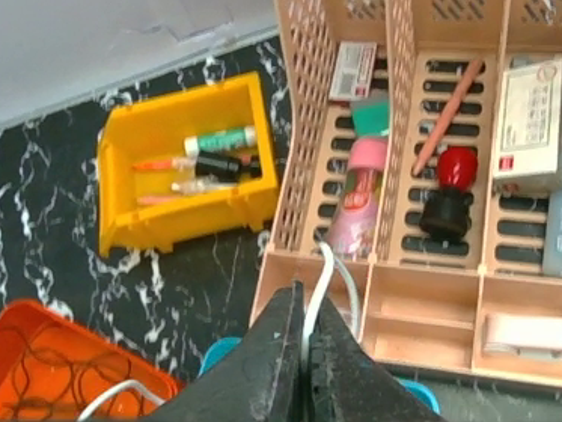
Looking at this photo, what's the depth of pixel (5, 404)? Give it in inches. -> 23.3
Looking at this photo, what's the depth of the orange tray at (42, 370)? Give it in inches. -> 23.6
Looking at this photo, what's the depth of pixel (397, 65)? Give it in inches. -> 19.8
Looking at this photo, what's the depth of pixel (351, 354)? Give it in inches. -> 3.9
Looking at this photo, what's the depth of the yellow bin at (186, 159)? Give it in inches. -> 25.3
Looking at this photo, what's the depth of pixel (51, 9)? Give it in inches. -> 25.6
